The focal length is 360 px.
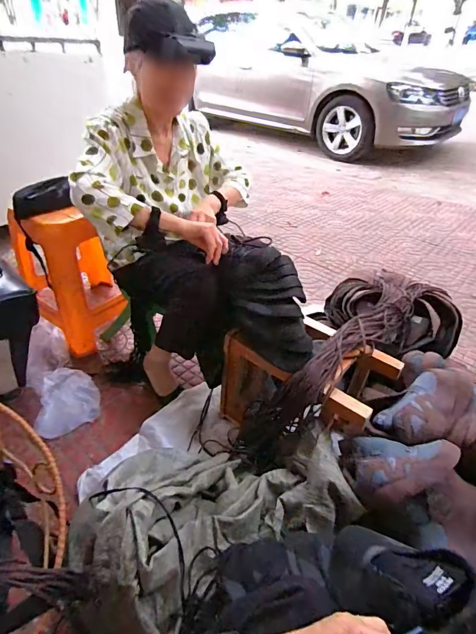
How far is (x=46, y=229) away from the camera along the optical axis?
3.586ft

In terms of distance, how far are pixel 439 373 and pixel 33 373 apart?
1182mm

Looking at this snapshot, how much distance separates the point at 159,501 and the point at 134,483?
0.367ft

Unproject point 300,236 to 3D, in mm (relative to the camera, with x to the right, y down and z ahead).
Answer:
(359, -466, 2100)

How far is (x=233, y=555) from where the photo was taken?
68.2 cm

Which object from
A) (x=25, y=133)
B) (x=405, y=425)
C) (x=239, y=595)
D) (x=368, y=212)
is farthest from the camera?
(x=368, y=212)

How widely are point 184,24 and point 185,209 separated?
1.370ft

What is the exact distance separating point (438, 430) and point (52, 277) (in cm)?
115.6

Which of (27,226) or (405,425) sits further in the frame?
(27,226)

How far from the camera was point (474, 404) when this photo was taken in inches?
31.53

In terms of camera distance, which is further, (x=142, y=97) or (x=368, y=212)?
(x=368, y=212)

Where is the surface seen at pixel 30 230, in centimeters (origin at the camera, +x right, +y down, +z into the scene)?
(-62.6, -26.2, 109.7)

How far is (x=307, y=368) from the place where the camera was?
821mm

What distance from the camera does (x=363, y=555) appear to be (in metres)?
0.559

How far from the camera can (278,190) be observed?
2.702m

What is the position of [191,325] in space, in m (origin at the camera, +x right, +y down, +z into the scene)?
(-0.131, 0.024, 1.020)

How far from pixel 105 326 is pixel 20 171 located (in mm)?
965

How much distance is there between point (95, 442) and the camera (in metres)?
1.110

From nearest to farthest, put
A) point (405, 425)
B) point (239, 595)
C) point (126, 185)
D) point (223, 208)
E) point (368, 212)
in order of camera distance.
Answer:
point (239, 595) → point (405, 425) → point (126, 185) → point (223, 208) → point (368, 212)

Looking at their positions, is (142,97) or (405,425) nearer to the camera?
(405,425)

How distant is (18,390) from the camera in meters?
1.079

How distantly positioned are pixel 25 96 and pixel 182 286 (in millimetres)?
1330

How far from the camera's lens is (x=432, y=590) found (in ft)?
1.443
